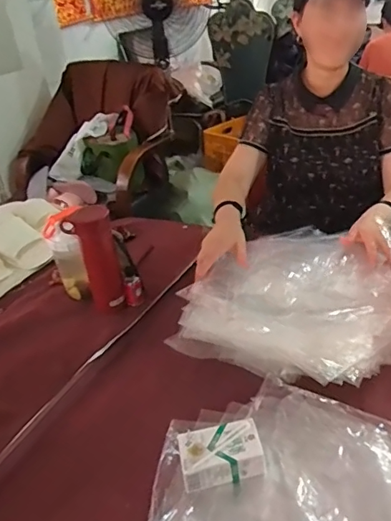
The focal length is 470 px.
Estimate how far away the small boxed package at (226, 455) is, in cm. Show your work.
Edges: (180, 463), (262, 446)
Actual span: about 11.5 cm
Span in the image = sqrt((262 - 180)^2 + (463 - 446)^2) = 84 px
Distance from the camera = focal length * actual span / span in the image = 470 * 11.5 / 84 = 64.3 cm
